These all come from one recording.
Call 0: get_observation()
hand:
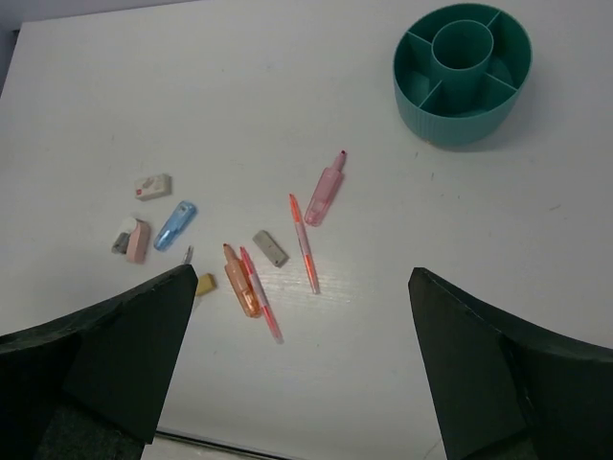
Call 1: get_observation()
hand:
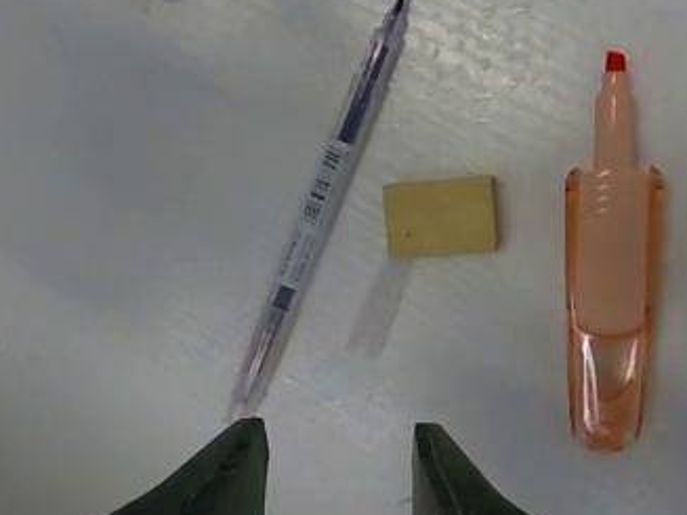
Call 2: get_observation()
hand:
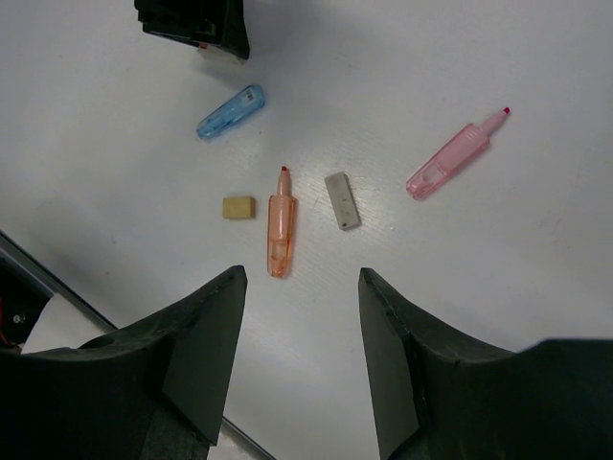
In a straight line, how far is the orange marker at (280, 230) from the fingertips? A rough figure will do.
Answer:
Roughly 23cm.
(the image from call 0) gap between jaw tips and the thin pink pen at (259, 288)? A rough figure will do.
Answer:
Looks like 38cm.
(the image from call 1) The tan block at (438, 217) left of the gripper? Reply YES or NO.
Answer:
NO
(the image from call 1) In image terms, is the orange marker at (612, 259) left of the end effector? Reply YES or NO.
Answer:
NO
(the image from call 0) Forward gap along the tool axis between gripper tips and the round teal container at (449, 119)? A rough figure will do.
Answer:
About 27cm.
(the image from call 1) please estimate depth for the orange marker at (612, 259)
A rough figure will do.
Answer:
The depth is 23cm.
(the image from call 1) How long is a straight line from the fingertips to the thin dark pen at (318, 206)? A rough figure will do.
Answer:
About 13cm straight-line.
